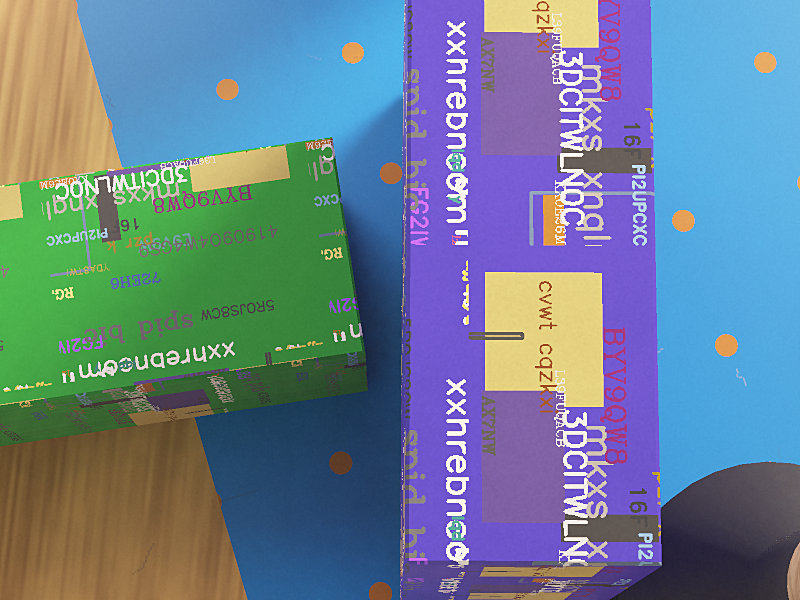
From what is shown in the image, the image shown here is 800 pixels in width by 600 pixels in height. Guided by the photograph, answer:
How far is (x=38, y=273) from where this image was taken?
2.146 ft

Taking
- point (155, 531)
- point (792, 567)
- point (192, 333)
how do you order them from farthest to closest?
point (155, 531), point (192, 333), point (792, 567)

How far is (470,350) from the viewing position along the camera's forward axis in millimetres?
426

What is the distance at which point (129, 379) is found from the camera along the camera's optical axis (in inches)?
25.49

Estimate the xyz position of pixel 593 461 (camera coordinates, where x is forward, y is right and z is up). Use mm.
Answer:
(421, 39, -32)

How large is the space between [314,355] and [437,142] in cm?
22.3

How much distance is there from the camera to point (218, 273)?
25.76 inches

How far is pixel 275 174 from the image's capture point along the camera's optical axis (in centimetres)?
66.1

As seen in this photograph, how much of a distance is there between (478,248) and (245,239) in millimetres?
235

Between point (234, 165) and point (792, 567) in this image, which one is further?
point (234, 165)

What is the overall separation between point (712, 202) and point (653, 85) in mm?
47

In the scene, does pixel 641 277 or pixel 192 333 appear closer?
pixel 641 277

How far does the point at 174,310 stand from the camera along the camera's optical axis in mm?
652

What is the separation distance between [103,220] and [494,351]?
26.0cm

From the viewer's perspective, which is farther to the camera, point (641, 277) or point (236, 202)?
point (236, 202)

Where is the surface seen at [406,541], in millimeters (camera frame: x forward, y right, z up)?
(419, 1, -48)

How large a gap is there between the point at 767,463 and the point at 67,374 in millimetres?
229

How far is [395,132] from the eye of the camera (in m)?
0.740

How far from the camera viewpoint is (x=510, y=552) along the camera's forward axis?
16.44 inches

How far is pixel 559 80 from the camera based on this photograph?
0.438 m

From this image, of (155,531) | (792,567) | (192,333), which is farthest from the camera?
(155,531)

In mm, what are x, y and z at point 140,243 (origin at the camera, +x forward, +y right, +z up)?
(656, -81, 18)

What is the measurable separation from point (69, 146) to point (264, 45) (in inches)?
3.05
